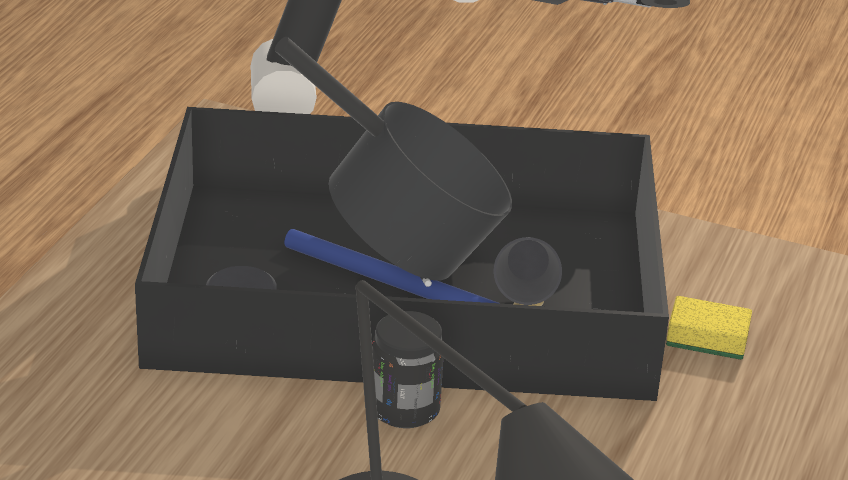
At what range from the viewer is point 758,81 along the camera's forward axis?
15.692 ft

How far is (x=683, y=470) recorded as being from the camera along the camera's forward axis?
210.2 cm

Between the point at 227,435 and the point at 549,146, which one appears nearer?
the point at 227,435

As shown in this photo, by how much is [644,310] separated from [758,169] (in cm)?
216.6

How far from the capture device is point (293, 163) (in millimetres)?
2508

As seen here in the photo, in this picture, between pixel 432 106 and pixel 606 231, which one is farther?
pixel 432 106

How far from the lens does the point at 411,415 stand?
6.966 ft

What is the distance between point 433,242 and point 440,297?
0.080 meters

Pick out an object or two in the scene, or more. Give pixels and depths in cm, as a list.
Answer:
- cup (527, 271): 234.9 cm
- pot (402, 192): 225.3 cm

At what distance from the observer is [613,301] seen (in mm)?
2357

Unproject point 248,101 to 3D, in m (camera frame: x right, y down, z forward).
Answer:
(-0.422, -0.333, 4.586)

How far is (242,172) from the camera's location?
8.264 ft

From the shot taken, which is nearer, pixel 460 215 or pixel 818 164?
pixel 460 215

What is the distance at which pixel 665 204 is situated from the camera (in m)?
4.287

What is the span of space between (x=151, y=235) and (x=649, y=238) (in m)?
0.603

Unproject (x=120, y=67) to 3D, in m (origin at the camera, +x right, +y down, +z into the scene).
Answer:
(-0.747, -0.424, 4.696)

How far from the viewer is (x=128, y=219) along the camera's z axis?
8.089ft

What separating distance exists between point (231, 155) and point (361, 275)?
26.5 cm
